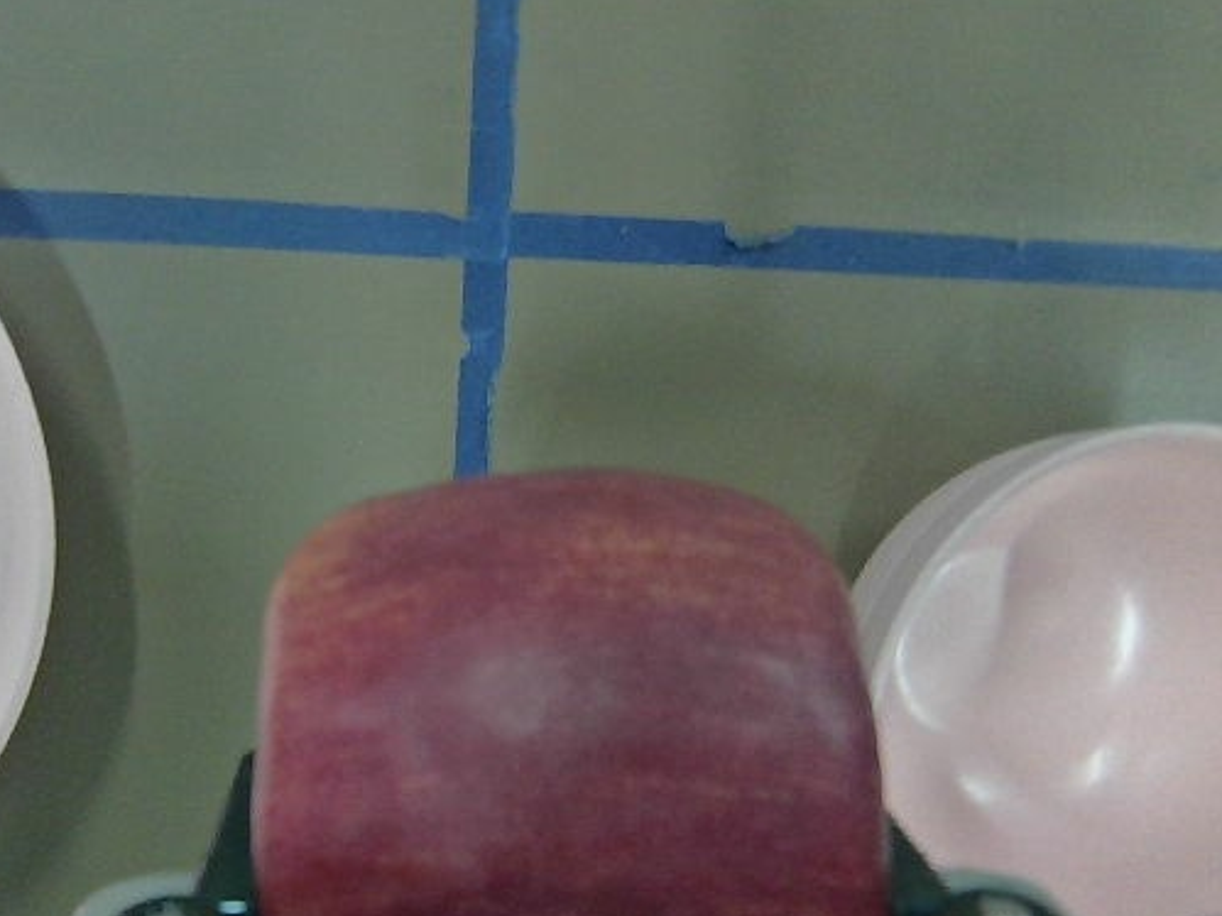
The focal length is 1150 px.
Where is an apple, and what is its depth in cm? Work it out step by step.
Pixel: (571, 799)
Opposite edges: (255, 798), (880, 798)
Size in pixels = 880 − 255 = 625 px
True size ≈ 6.9 cm
Depth = focal length × true size / size in pixels = 1150 × 6.9 / 625 = 12.7 cm
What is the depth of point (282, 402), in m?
0.25
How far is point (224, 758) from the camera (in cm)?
26.6
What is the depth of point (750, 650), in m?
0.13
